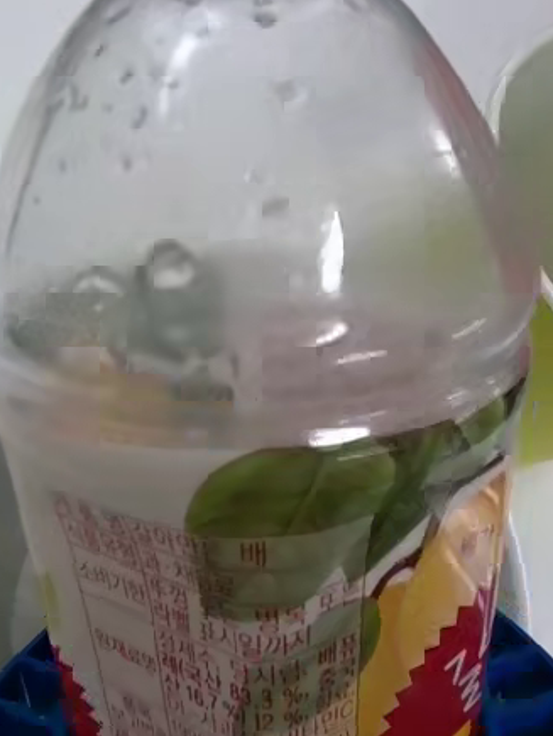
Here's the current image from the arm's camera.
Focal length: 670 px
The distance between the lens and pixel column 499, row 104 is 291 millimeters.
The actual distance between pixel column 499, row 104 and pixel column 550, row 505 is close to 313 millimeters.
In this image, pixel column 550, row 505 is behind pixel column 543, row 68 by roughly 162 millimeters.
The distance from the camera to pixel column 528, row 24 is 674 millimeters.
